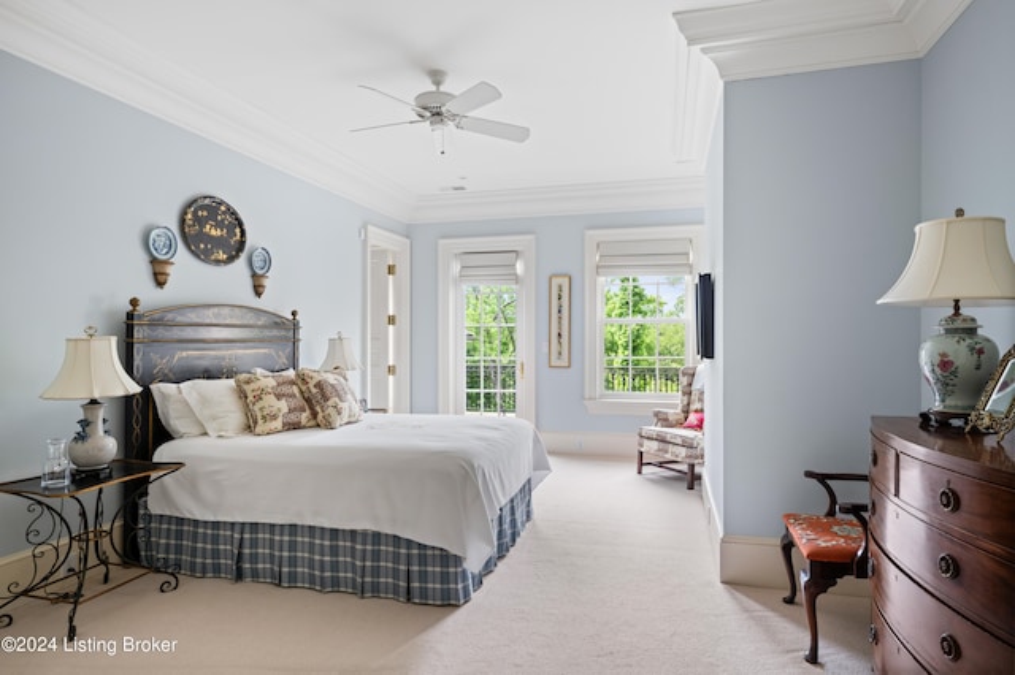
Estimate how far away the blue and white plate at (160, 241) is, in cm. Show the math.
Edges: (162, 225), (162, 260)
Actual size ≈ 21.2 cm
Apparent size = 260 − 225 = 35 px
Focal length ≈ 580 px
Depth = focal length × actual size / apparent size = 580 × 21.2 / 35 = 351.3 cm
